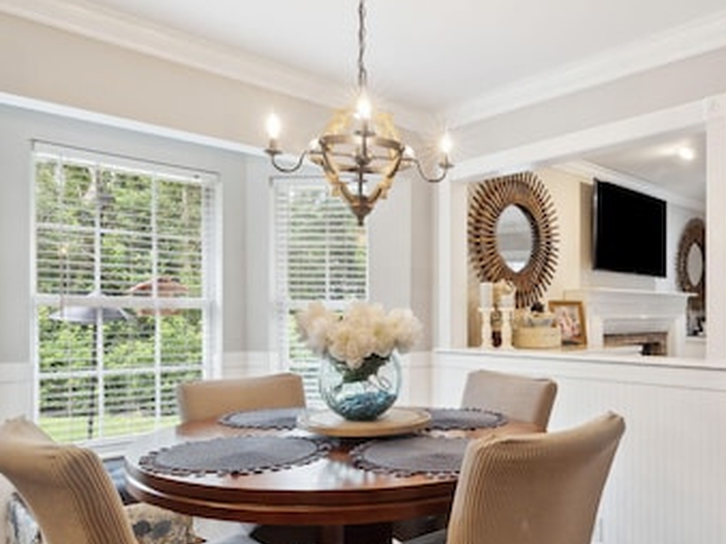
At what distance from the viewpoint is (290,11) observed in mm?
2674

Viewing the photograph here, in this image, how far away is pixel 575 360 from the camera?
2.89 metres

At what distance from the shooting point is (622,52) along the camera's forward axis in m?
2.69

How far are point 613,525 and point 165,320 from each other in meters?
2.65

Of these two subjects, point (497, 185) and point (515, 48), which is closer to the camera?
point (515, 48)

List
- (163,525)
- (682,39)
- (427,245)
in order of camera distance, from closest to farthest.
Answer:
(682,39), (163,525), (427,245)

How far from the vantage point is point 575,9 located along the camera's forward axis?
2.43 m

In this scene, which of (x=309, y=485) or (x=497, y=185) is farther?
(x=497, y=185)

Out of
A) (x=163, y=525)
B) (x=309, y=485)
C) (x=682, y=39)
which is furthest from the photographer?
(x=163, y=525)

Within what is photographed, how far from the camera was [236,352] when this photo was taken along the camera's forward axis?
3.88 metres

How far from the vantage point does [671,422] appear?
2404 millimetres

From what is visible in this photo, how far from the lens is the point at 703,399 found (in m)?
2.28

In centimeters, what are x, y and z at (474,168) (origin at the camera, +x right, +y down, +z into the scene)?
(64, -58, 344)

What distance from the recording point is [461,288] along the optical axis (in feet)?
11.8

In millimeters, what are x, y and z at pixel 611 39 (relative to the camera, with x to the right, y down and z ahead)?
(1101, -1019, 2632)

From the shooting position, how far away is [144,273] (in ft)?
12.0

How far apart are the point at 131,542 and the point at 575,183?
4.10 meters

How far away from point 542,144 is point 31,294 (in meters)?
2.60

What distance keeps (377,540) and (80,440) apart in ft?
6.63

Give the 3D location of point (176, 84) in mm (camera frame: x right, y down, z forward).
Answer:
(-788, -816, 3027)

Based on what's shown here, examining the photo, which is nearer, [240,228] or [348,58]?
[348,58]

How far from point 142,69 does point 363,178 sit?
4.39ft

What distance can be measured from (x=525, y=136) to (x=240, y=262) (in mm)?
1872
